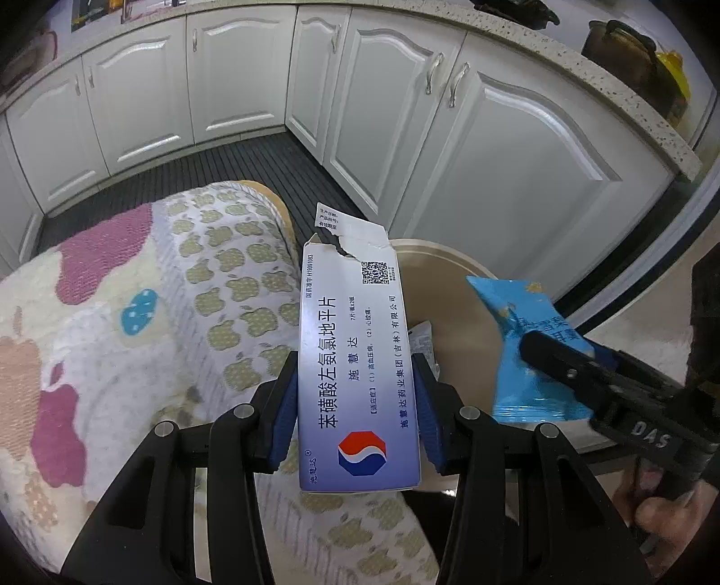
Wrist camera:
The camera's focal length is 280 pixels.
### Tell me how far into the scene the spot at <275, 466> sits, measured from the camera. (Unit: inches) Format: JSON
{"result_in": 2.6}

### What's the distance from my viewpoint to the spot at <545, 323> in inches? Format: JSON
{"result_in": 5.9}

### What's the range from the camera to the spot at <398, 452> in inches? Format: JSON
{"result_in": 3.5}

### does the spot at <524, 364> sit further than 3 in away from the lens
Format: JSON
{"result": true}

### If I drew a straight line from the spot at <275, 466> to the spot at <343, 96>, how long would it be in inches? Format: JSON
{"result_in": 37.7}

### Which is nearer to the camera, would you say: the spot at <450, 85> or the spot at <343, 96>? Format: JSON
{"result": "spot at <450, 85>"}

